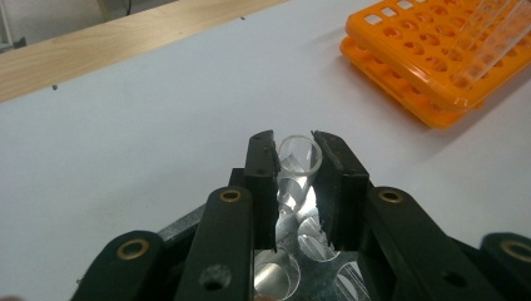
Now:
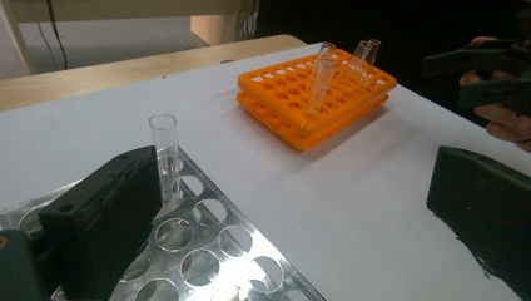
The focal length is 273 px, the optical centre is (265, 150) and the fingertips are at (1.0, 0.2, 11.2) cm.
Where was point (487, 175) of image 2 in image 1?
out of view
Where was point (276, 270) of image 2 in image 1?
out of view
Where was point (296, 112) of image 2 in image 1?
[440, 77]
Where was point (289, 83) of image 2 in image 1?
[422, 24]
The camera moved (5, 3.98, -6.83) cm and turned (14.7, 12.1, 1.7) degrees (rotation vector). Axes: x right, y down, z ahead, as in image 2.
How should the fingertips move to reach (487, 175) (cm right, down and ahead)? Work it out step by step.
Match in image 1: out of view, so can't triangulate
Estimated depth ≈ 7.4 cm
Right of the camera = (x - centre x) × depth / focal length = (487 - 265) × 7.4 / 273 = 6.0 cm
Down from the camera = (y - centre y) × depth / focal length = (175 - 150) × 7.4 / 273 = 0.7 cm
Offset = (right, down, depth) - fingertips = (6.0, 0.7, 7.4) - (1.0, 0.2, 11.2) = (5.0, 0.5, -3.8) cm
Is that point where the fingertips would close? no
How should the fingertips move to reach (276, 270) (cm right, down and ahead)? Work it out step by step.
Match in image 1: out of view, so can't triangulate
Estimated depth ≈ 14.2 cm
Right of the camera = (x - centre x) × depth / focal length = (276 - 265) × 14.2 / 273 = 0.6 cm
Down from the camera = (y - centre y) × depth / focal length = (270 - 150) × 14.2 / 273 = 6.2 cm
Offset = (right, down, depth) - fingertips = (0.6, 6.2, 14.2) - (1.0, 0.2, 11.2) = (-0.4, 6.0, 3.0) cm
Is that point where the fingertips would close? no
